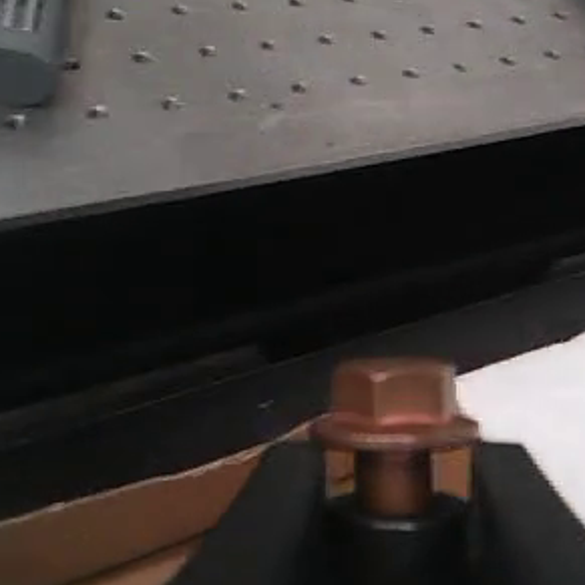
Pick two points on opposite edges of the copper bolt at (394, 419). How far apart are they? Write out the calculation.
Actual size ≈ 1.5 cm
Edge pixels: (355, 360), (431, 474)
Size in the image = √((431 − 355)² + (474 − 360)²) = 137 px
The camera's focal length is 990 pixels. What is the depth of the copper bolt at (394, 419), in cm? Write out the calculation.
Depth = focal length × actual size / size in the image = 990 × 1.5 / 137 = 10.8 cm
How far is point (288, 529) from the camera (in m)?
0.093
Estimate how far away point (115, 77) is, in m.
0.318
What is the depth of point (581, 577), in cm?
8.5
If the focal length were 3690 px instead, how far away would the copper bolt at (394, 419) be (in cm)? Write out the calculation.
Depth = focal length × actual size / size in the image = 3690 × 1.5 / 137 = 40.4 cm
